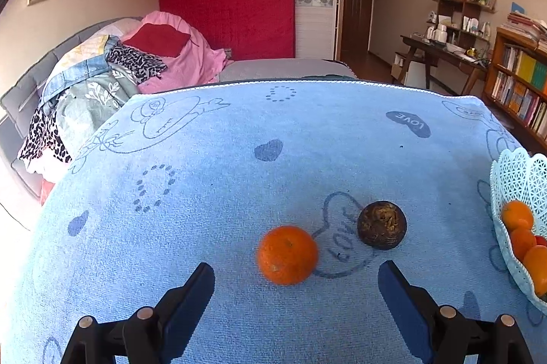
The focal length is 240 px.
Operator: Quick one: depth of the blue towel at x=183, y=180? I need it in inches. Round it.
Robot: 8in
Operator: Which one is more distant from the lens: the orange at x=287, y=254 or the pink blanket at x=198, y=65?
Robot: The pink blanket
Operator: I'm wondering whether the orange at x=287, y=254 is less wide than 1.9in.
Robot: Yes
